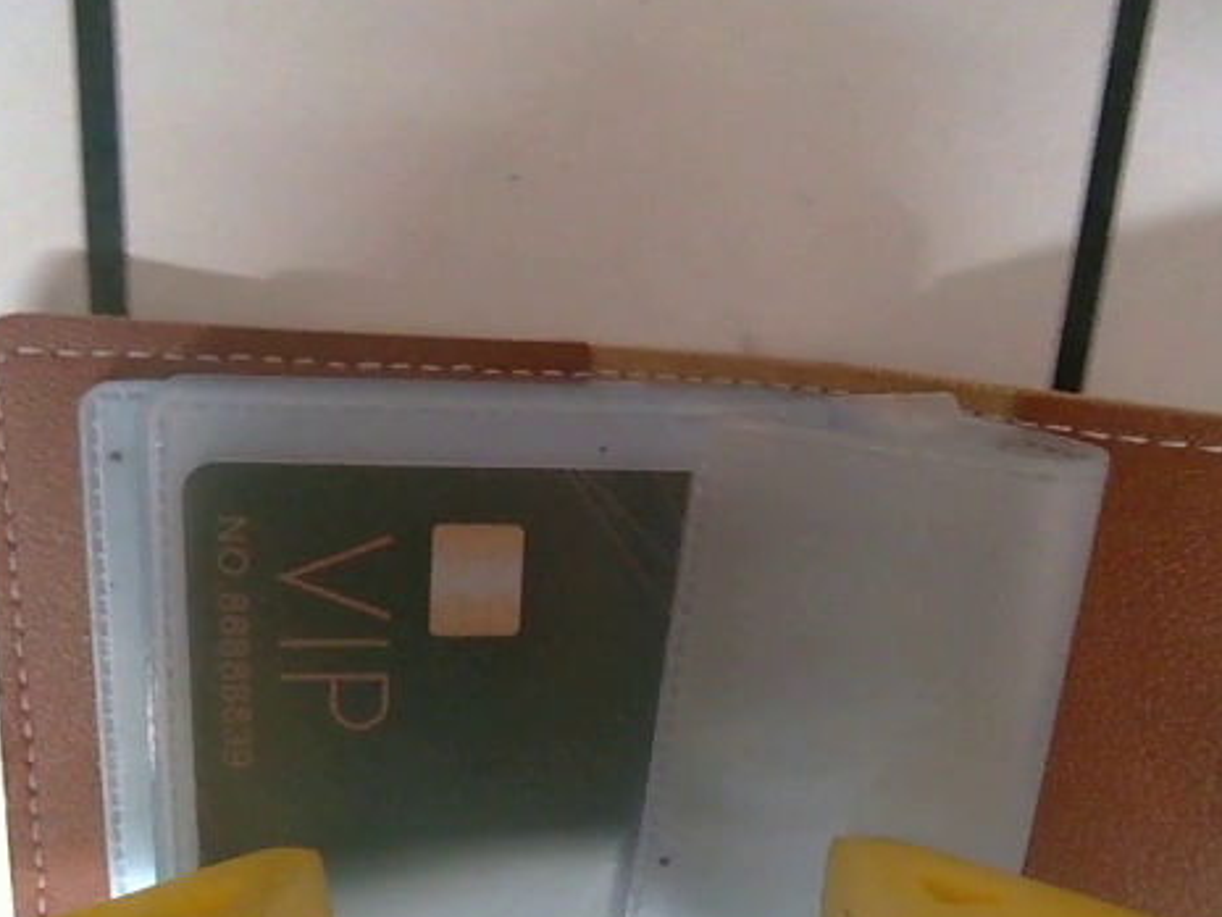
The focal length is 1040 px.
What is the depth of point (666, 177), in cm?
10.3
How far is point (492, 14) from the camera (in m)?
0.098
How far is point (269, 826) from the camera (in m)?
0.096
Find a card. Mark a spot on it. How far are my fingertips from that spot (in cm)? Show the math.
Where the fingertips would meet: at (576, 904), depth ~ 9.3 cm
Card: at (429, 642), depth ~ 9.3 cm
Forward = object depth - fingertip depth = 9.3 - 9.3 = 0.0 cm
Right of the fingertips ~ -1.3 cm
Down from the fingertips ~ -2.4 cm
Total distance = sqrt(forward**2 + right**2 + down**2) = sqrt(0.0**2 + (-1.3)**2 + (-2.4)**2) = 2.7 cm
